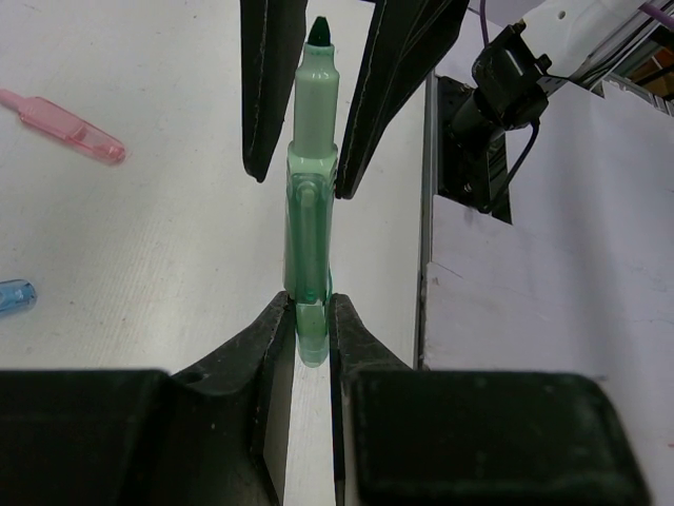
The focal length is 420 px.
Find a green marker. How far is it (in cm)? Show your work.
Pixel: (312, 150)
Edge pixels: (286, 190), (332, 192)
Apparent span = √((332 − 286)² + (192 − 190)²) = 46 px
True span ≈ 1.2 cm
Depth = focal length × true span ÷ apparent span = 420 × 1.2 ÷ 46 = 11.0 cm
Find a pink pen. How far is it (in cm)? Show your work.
Pixel: (38, 113)
Edge pixels: (56, 136), (68, 111)
Apparent span = √((68 − 56)² + (136 − 111)²) = 28 px
True span ≈ 2.5 cm
Depth = focal length × true span ÷ apparent span = 420 × 2.5 ÷ 28 = 37.5 cm
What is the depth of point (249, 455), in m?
0.065
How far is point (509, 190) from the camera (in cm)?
54.8
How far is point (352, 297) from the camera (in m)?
0.396
